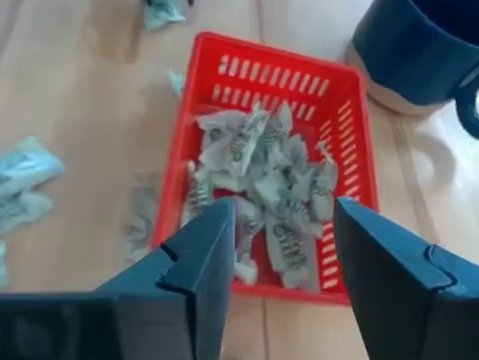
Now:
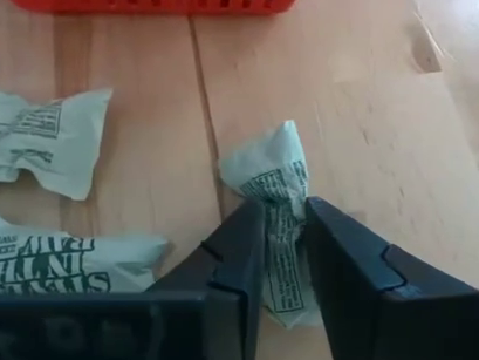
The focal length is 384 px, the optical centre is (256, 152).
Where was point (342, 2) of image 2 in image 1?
hidden
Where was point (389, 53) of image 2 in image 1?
hidden
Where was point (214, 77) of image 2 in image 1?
[273, 335]
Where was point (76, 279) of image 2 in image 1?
out of view
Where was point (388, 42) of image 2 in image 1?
hidden
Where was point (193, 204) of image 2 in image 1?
out of view
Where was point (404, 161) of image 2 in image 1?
out of view
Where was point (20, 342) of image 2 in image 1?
on the gripper
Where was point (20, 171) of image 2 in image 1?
out of view
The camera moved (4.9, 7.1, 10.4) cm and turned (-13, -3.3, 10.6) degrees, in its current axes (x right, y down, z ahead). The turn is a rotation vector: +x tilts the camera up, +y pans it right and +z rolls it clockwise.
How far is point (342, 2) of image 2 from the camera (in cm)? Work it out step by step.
Match in image 1: hidden, so can't triangulate
Depth by eye ≈ 14.1 cm
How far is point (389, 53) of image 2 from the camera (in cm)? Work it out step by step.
Match in image 1: hidden, so can't triangulate
Depth by eye ≈ 13.6 cm
